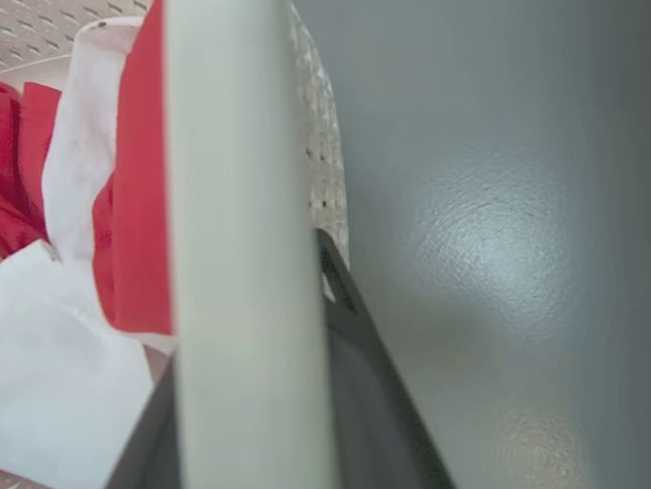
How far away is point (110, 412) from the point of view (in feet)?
0.48

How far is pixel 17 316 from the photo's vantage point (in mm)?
144

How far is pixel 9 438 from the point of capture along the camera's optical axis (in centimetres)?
15.1

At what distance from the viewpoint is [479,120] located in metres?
0.22

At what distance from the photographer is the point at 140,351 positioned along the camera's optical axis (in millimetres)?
146

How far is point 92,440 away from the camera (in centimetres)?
14.9

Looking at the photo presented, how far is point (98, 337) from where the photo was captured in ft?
0.48

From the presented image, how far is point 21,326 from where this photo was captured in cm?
14.4

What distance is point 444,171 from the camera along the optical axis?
0.733 feet

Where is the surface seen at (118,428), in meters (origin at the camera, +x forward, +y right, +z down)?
(0.147, -0.066, 0.059)
